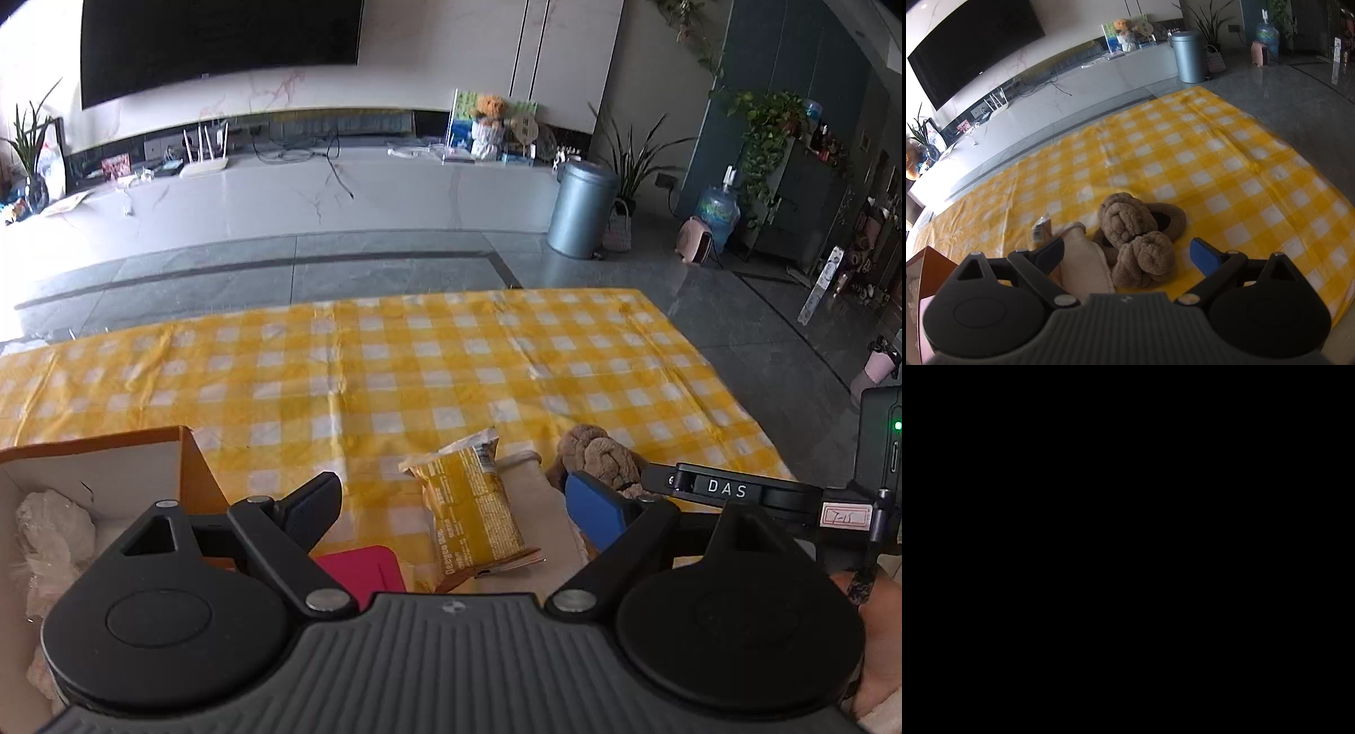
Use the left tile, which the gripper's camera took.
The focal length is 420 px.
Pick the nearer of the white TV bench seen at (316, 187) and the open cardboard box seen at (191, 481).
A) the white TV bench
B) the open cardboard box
B
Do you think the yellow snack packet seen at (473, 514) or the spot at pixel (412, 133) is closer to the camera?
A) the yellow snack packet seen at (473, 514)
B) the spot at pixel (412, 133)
A
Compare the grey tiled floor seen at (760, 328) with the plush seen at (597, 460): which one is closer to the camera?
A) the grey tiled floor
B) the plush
B
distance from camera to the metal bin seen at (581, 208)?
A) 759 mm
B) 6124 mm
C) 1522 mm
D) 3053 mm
C
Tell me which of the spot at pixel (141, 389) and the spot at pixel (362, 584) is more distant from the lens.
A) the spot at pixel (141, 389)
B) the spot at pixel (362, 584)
A
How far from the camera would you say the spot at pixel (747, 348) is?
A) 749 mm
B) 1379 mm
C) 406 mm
B
